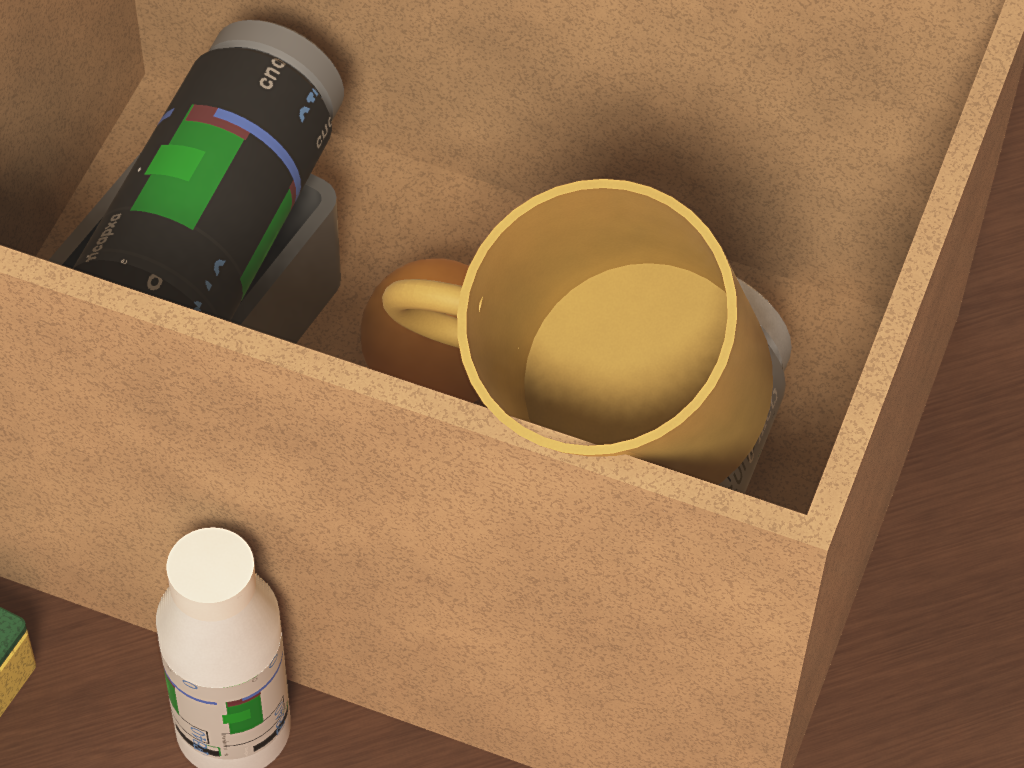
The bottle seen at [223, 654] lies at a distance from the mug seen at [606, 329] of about 18 cm.
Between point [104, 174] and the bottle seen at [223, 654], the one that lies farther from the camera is point [104, 174].
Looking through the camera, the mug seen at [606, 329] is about 98 cm away.
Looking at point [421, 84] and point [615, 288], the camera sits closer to point [615, 288].
